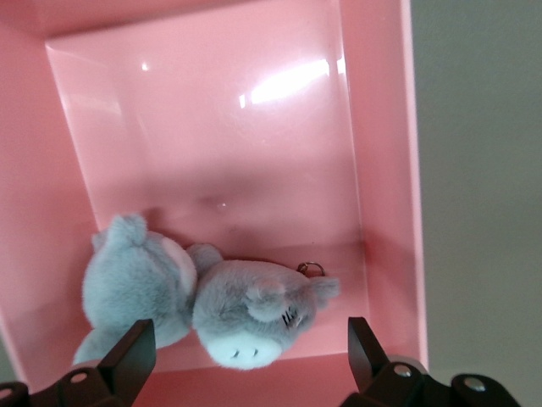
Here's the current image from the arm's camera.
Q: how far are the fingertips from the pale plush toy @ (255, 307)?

Approximately 40mm.

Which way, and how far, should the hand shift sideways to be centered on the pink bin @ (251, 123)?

5mm to the left.

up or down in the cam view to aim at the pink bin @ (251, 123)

Up.

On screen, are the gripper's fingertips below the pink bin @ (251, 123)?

Yes.

